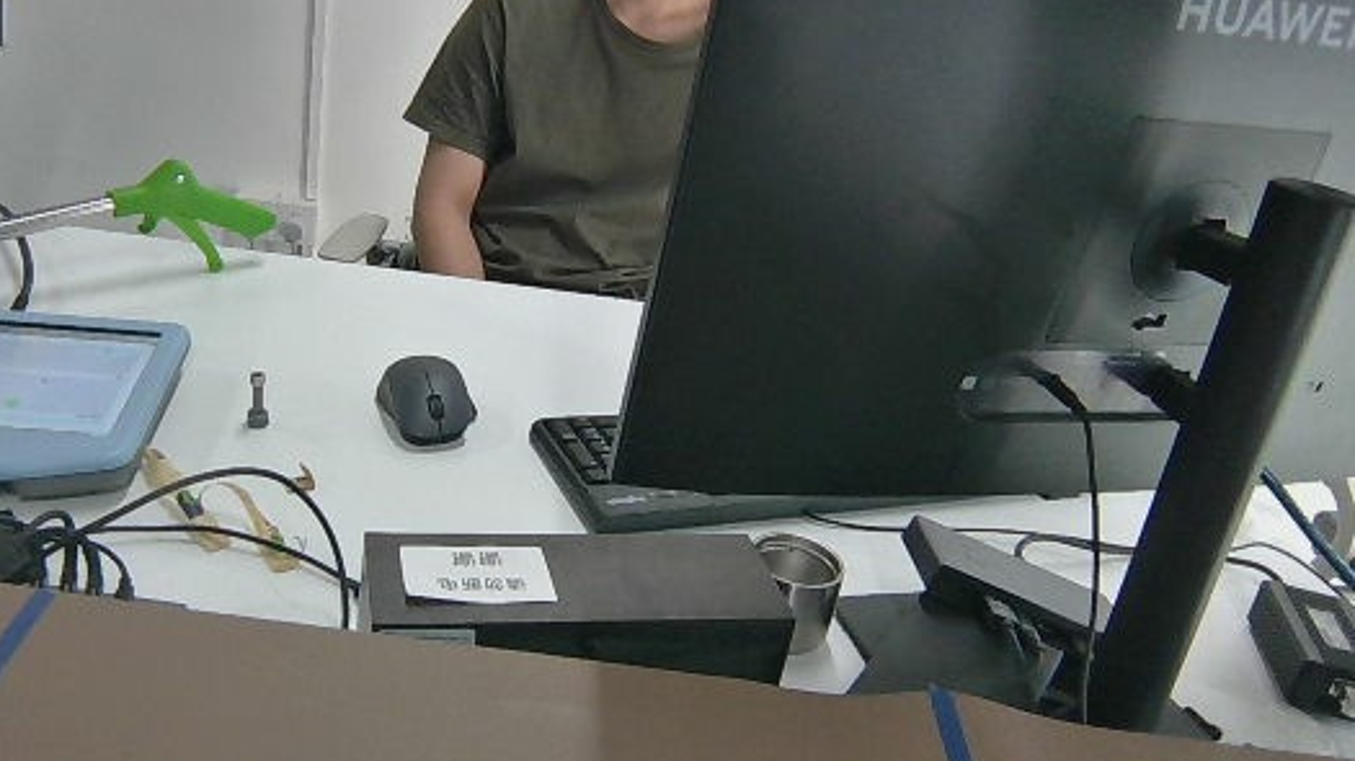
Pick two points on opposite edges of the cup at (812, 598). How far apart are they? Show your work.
Actual size ≈ 6.2 cm
Edge pixels: (792, 536), (825, 636)
Size in the image = √((825 − 792)² + (636 − 536)²) = 105 px
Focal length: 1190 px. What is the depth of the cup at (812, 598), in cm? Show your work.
Depth = focal length × actual size / size in the image = 1190 × 6.2 / 105 = 70.3 cm
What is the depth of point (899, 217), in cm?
55.5
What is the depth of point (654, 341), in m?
0.57
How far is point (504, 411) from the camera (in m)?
0.95
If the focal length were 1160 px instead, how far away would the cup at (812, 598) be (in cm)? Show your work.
Depth = focal length × actual size / size in the image = 1160 × 6.2 / 105 = 68.5 cm
